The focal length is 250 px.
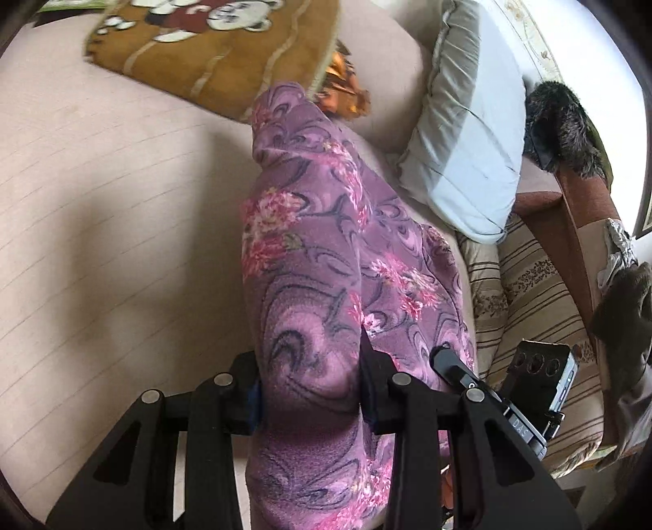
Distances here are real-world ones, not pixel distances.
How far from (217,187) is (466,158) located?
1.331ft

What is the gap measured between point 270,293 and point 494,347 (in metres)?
0.625

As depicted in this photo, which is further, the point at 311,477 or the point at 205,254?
the point at 205,254

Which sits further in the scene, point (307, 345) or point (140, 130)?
point (140, 130)

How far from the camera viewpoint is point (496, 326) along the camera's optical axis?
1.639ft

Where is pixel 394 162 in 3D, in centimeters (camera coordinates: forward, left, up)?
(46.0, -15.6, 21.1)

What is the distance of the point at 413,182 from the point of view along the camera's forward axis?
0.390 meters

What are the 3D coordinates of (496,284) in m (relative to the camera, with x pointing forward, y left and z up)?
(0.535, -0.472, -0.048)

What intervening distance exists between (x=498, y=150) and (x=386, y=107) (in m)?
0.252

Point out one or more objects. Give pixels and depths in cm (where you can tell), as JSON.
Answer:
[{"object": "light blue pillow", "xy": [465, 135], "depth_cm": 33.4}, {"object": "orange patterned cloth", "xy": [342, 89]}, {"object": "brown cartoon-print cushion", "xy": [212, 44]}, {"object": "pale pink bed sheet", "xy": [102, 195]}, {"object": "striped mattress", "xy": [529, 294], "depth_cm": 47.4}]

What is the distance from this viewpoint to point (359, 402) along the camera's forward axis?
8.7 centimetres

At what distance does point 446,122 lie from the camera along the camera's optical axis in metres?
0.325

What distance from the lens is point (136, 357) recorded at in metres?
0.150

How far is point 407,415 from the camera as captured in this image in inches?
2.43

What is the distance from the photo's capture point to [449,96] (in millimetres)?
313

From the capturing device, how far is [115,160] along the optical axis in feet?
0.563
